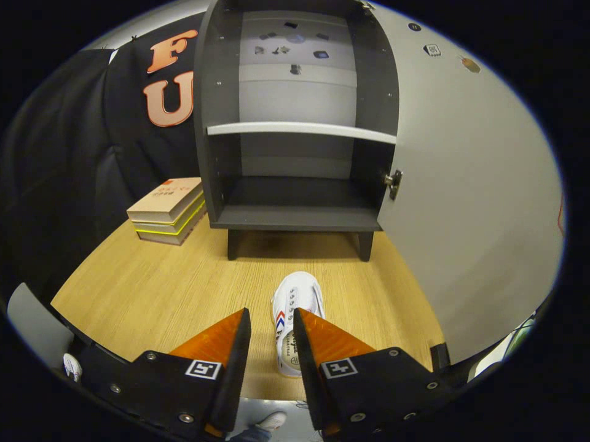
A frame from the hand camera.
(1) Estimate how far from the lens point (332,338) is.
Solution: Looks like 9.6 cm.
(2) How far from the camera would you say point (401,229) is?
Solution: Roughly 29.3 cm from the viewpoint.
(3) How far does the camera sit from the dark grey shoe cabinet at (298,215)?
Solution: The camera is 38.8 cm from the dark grey shoe cabinet at (298,215).
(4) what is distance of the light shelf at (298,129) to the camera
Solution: Estimated at 28.6 cm.
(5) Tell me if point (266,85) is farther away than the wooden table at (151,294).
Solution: yes
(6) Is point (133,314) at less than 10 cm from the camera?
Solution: no
